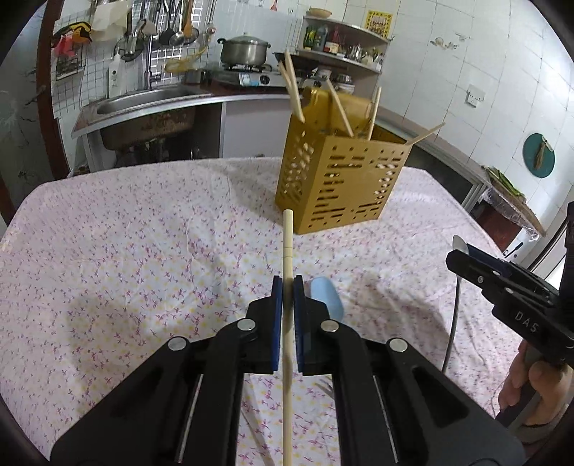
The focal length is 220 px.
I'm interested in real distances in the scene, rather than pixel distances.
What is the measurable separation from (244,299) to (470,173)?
135.3cm

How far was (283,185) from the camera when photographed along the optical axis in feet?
0.94

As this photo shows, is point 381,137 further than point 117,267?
Yes

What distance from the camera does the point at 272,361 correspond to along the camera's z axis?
0.07 metres

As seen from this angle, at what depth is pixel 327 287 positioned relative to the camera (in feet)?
0.71

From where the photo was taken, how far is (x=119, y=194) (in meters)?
0.27

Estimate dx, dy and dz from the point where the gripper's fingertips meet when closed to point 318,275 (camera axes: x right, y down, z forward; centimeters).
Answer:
(3.4, 1.6, 10.4)

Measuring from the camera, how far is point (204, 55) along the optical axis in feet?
3.24

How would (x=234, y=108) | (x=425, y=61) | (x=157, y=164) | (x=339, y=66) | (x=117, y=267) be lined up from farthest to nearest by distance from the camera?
1. (x=425, y=61)
2. (x=339, y=66)
3. (x=234, y=108)
4. (x=157, y=164)
5. (x=117, y=267)

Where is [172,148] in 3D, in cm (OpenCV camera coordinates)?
(-71.1, -49.4, 118.0)

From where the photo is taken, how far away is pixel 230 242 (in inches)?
9.64

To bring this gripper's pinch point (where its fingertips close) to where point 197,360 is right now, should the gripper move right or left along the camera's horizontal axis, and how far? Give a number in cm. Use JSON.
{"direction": "left", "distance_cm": 3.1}

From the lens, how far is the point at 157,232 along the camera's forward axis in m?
0.23

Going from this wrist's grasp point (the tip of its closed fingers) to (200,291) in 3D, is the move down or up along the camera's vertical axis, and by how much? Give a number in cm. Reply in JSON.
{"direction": "down", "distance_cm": 2.6}

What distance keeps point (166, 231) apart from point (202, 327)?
0.12m

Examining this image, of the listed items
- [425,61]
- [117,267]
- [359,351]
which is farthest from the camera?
[425,61]

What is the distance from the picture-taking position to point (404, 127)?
1110 millimetres

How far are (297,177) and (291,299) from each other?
0.17m

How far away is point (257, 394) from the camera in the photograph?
13.8 centimetres

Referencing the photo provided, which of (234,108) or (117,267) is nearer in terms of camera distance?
(117,267)

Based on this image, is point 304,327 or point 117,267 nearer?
point 304,327

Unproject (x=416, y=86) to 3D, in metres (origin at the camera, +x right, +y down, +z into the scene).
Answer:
(1.072, -1.167, 1.316)

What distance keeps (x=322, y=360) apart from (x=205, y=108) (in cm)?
107.6

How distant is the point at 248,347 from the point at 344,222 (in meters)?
0.26

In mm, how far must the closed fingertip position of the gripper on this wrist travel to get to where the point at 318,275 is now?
111

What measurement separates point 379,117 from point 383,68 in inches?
30.70

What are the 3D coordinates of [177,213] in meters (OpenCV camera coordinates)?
(-0.139, -0.019, 0.258)
